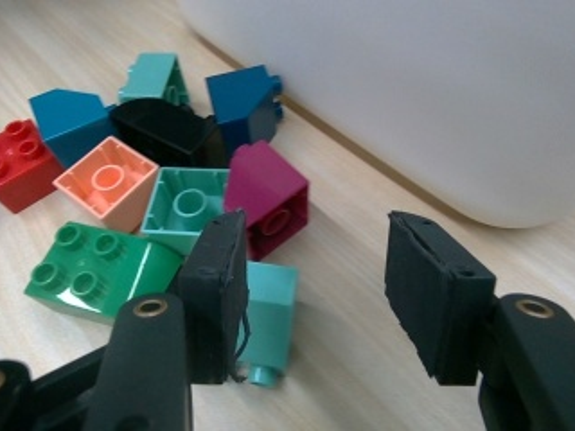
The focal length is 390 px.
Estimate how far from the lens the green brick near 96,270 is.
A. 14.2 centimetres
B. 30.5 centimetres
A
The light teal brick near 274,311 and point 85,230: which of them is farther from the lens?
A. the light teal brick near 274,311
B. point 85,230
B
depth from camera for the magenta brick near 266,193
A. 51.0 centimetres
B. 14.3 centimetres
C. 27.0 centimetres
B
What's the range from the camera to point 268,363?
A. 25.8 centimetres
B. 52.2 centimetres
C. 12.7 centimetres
C
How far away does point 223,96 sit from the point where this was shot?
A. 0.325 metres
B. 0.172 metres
B
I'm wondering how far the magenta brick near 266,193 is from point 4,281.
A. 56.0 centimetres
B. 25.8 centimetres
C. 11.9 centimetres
C
